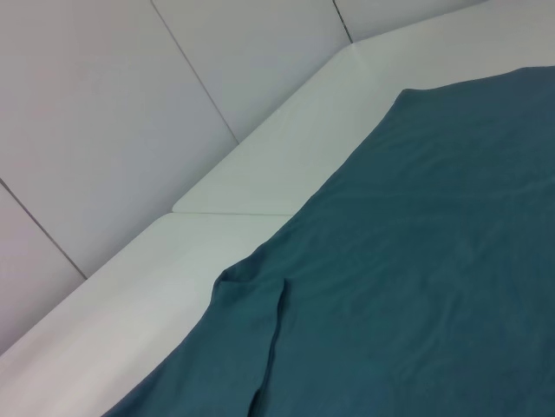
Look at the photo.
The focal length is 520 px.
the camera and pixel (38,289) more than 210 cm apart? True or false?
False.

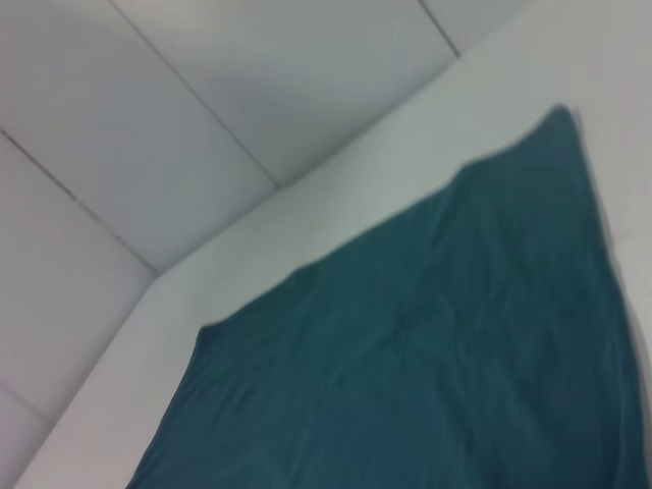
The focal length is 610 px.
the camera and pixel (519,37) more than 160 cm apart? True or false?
False.

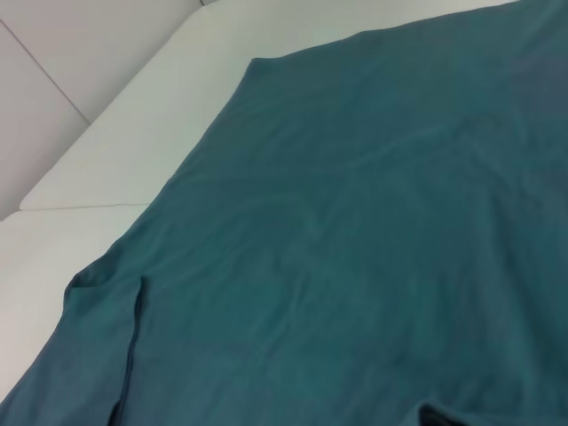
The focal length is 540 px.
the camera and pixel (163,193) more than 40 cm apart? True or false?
True.

